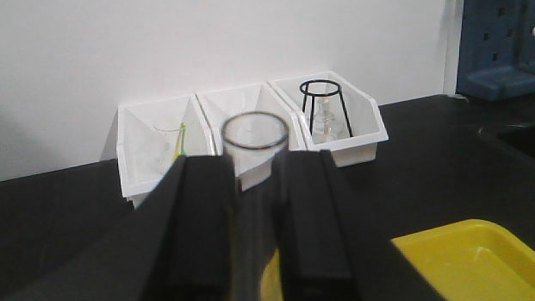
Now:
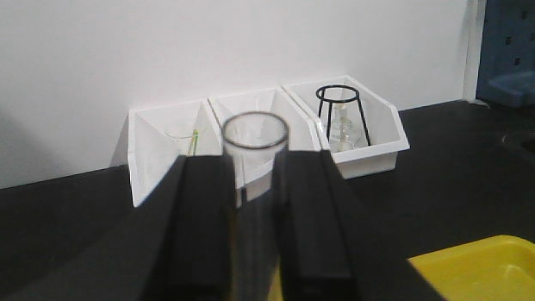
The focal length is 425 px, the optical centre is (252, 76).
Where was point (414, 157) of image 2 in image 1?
[393, 148]
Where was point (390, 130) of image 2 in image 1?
[370, 123]
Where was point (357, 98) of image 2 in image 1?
[338, 92]
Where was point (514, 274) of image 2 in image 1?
[484, 256]
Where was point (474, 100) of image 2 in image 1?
[454, 94]
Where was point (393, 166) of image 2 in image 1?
[373, 157]
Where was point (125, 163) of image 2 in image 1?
[115, 157]
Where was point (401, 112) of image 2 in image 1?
[381, 106]
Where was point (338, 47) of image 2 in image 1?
[321, 43]
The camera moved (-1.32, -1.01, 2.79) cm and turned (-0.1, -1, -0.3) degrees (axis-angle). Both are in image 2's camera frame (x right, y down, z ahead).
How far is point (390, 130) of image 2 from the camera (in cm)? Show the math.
Same point in image 1: (370, 123)
Lens distortion: small
Corrected for the turn = (370, 123) rotated by (0.1, 1, 0.3) degrees = (378, 123)
Parallax in x = 378 - 390 = -12 px
Pixels from centre = 378 - 252 = 126 px
Depth = (focal length × move right - pixels from centre × move ahead) / parallax = (425 × (-1.32) - 126 × 2.79) / (-12) = (-561 - 351.54) / (-12) = -912.54 / (-12) = 76.0 cm
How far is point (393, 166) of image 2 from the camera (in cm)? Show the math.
Same point in image 1: (373, 157)
Lens distortion: small
Corrected for the turn = (373, 157) rotated by (0.1, 1, 0.3) degrees = (381, 157)
Parallax in x = 381 - 393 = -12 px
Pixels from centre = 381 - 252 = 129 px
Depth = (focal length × move right - pixels from centre × move ahead) / parallax = (425 × (-1.32) - 129 × 2.79) / (-12) = (-561 - 359.91) / (-12) = -920.91 / (-12) = 76.7 cm
